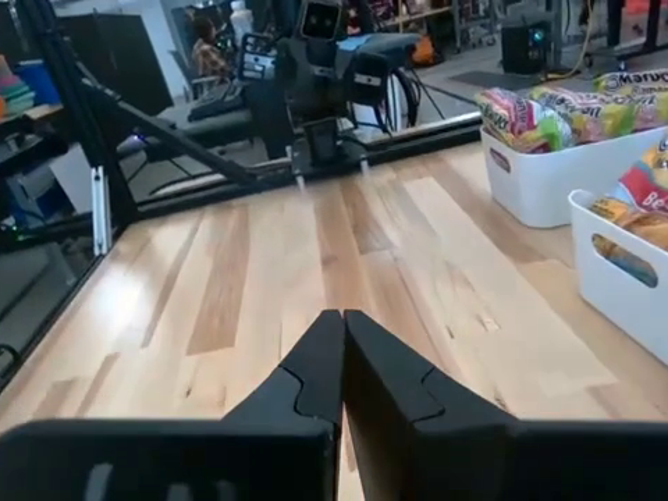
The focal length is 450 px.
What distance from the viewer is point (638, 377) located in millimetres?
289

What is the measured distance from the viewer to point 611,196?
34.2 cm

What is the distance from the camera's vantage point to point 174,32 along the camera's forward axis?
349.2 centimetres

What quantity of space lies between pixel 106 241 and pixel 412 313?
1.579 ft

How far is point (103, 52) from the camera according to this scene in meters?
3.148

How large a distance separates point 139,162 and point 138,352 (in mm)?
573

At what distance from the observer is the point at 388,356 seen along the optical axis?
0.261 ft

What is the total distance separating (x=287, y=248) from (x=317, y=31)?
272 mm

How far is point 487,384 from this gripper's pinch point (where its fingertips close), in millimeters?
227

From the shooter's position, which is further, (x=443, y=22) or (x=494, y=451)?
(x=443, y=22)

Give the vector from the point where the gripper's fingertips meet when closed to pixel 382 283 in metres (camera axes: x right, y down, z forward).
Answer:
(0.042, 0.011, 0.315)

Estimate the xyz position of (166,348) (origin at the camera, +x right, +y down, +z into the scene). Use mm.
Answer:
(-150, 88, 391)

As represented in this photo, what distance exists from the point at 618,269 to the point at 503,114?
215 millimetres

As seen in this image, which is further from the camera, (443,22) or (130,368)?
(443,22)

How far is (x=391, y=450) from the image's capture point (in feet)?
0.220

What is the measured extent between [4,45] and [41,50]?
2.569 metres

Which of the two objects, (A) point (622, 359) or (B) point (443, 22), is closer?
(A) point (622, 359)

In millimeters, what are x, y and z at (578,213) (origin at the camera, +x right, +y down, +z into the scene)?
(174, -26, 334)

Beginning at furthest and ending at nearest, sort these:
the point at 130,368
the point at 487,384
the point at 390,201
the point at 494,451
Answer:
the point at 390,201, the point at 130,368, the point at 487,384, the point at 494,451

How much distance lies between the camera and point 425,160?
0.687 metres

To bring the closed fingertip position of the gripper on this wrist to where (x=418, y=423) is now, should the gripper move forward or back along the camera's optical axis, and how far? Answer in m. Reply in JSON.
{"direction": "back", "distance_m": 0.051}

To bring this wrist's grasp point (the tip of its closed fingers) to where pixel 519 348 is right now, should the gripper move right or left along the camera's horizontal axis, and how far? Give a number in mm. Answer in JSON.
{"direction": "right", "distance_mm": 128}

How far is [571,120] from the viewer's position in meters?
0.464

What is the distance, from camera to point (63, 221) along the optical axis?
2.569 feet

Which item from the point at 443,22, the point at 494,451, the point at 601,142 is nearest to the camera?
the point at 494,451

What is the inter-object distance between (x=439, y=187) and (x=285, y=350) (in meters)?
0.328

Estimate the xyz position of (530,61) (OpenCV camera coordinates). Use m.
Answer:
(1.683, -1.621, 3.994)
